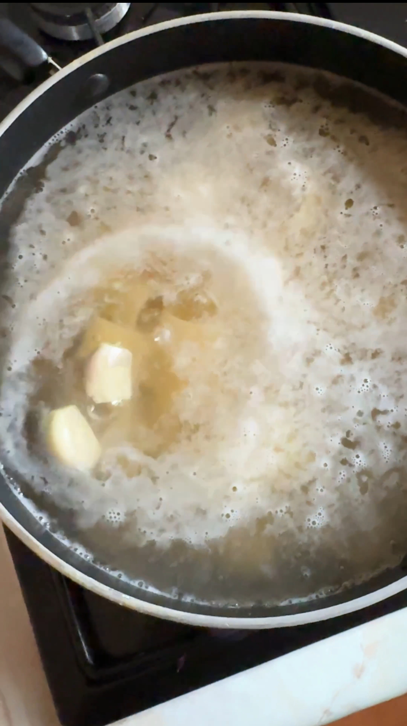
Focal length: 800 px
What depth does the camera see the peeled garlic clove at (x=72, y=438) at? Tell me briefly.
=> 0.323 m or so.
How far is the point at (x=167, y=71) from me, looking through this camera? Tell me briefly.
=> Around 0.346 m.
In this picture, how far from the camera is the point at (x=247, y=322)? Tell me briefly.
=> About 0.335 m.
